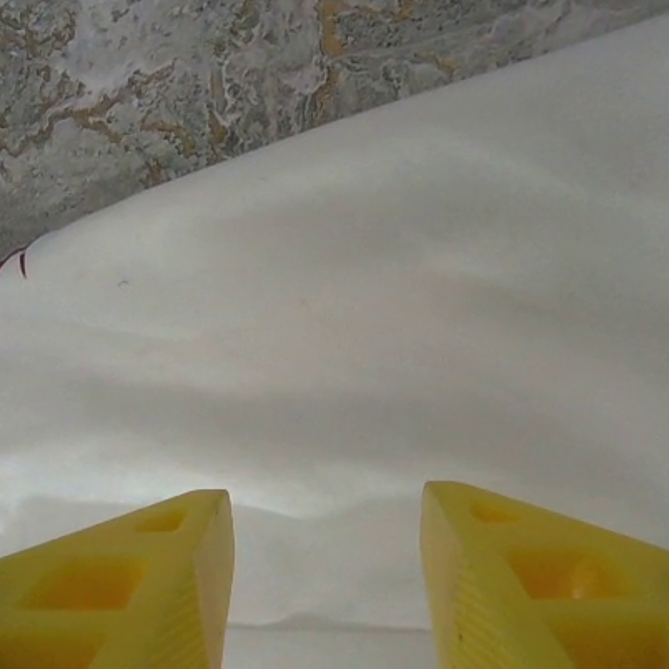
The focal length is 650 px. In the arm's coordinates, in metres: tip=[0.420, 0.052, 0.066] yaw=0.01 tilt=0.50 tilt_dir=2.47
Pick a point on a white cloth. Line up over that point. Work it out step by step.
White cloth: at (451, 303)
Spot straight below the gripper: (415, 407)
Offset right in the image: about 0.008 m
Offset up in the image: about 0.023 m
Image right, in the arm's axes = (cos(yaw), sin(yaw)) = (cos(0.01), sin(0.01)) = (1.000, 0.010)
Image up, in the arm's axes = (-sin(yaw), cos(yaw)) = (-0.010, 1.000)
Move = offset right * image right + offset up * image up = 0.008 * (1.000, 0.010) + 0.023 * (-0.010, 1.000) = (0.008, 0.023) m
Goal = tip + move = (0.420, 0.052) + (0.008, 0.023) = (0.428, 0.075) m
Length of the move = sqrt(0.008^2 + 0.023^2) = 0.024 m
Lined up before the move (within 0.02 m)? 0.024 >= 0.02, so no
